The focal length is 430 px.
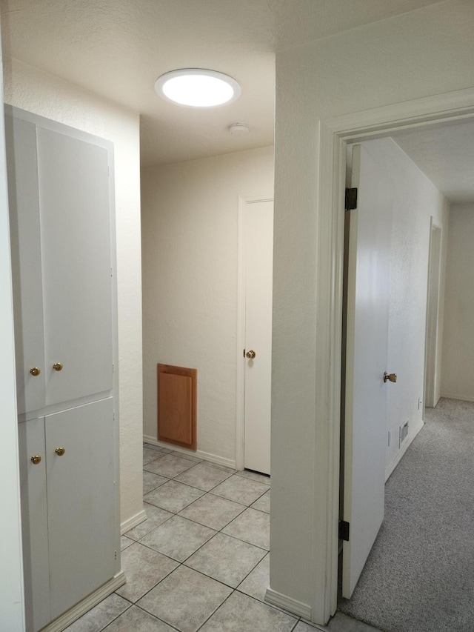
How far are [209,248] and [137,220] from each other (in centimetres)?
103

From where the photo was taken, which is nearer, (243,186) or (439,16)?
(439,16)

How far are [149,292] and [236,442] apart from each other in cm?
151

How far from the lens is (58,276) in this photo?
5.82 ft

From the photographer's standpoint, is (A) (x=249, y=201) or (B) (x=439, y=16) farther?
(A) (x=249, y=201)

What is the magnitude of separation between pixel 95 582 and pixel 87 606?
9cm

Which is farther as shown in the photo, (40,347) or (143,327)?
(143,327)

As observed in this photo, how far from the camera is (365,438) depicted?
211cm

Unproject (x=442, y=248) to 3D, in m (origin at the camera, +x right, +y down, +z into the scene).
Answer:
(2.40, -0.79, 5.04)

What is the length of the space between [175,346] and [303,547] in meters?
2.14

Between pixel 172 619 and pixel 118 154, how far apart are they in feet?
7.45

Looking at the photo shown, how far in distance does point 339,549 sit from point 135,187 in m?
2.15

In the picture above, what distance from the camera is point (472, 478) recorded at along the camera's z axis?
323 cm

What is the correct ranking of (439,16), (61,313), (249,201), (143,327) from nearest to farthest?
(439,16)
(61,313)
(249,201)
(143,327)

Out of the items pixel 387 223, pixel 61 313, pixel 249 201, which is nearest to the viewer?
pixel 61 313

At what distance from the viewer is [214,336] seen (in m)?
3.46

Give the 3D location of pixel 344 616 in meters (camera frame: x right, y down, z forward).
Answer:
(0.46, 1.30, 1.88)

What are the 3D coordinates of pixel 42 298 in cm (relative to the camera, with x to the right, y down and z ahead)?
(-77, -7, 172)

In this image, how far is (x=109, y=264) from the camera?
79.1 inches

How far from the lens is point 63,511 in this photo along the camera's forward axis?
1.80m

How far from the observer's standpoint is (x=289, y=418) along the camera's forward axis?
1.88 m

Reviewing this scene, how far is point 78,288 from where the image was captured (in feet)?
6.12

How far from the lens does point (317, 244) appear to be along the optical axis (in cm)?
175
